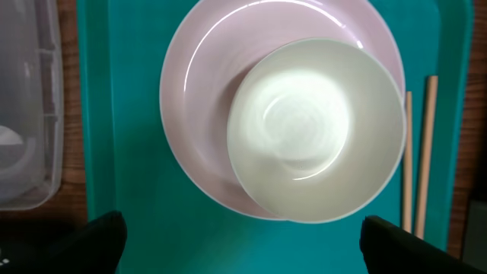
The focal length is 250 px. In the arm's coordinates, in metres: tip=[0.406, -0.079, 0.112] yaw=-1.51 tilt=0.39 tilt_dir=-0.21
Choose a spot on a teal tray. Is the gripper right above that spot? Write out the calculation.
Teal tray: at (192, 238)
Where the gripper would land: (228, 169)
Gap right in the picture ≈ -0.030 m
Gap up in the picture ≈ -0.061 m
Picture right, in the arm's axes = (cos(yaw), sin(yaw)) = (cos(-1.51), sin(-1.51)) = (0.061, -0.998)
Picture up, in the arm's axes = (-sin(yaw), cos(yaw)) = (0.998, 0.061)
Move = gap right · picture right + gap up · picture up = -0.030 · (0.061, -0.998) + (-0.061) · (0.998, 0.061) = (-0.063, 0.026) m
New position = tip + move = (0.406, -0.079) + (-0.063, 0.026) = (0.343, -0.053) m
Distance to move = √((-0.063)² + 0.026²) = 0.068 m
Lined up (within 0.02 m)? 0.068 ≥ 0.02, so no
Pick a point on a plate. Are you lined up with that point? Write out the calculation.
Plate: at (230, 33)
Where the gripper would land: (228, 169)
Gap right in the picture ≈ 0.000 m
Gap up in the picture ≈ 0.105 m
Picture right, in the arm's axes = (cos(yaw), sin(yaw)) = (cos(-1.51), sin(-1.51)) = (0.061, -0.998)
Picture up, in the arm's axes = (-sin(yaw), cos(yaw)) = (0.998, 0.061)
Move = gap right · picture right + gap up · picture up = 0.000 · (0.061, -0.998) + 0.105 · (0.998, 0.061) = (0.105, 0.006) m
New position = tip + move = (0.406, -0.079) + (0.105, 0.006) = (0.511, -0.073) m
Distance to move = √(0.105² + 0.006²) = 0.105 m
Lined up (within 0.02 m)? 0.105 ≥ 0.02, so no
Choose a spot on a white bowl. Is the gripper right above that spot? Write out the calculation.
White bowl: at (316, 129)
Where the gripper would land: (228, 169)
Gap right in the picture ≈ 0.072 m
Gap up in the picture ≈ 0.033 m
Picture right, in the arm's axes = (cos(yaw), sin(yaw)) = (cos(-1.51), sin(-1.51)) = (0.061, -0.998)
Picture up, in the arm's axes = (-sin(yaw), cos(yaw)) = (0.998, 0.061)
Move = gap right · picture right + gap up · picture up = 0.072 · (0.061, -0.998) + 0.033 · (0.998, 0.061) = (0.037, -0.070) m
New position = tip + move = (0.406, -0.079) + (0.037, -0.070) = (0.443, -0.149) m
Distance to move = √(0.037² + (-0.070)²) = 0.079 m
Lined up (within 0.02 m)? 0.079 ≥ 0.02, so no
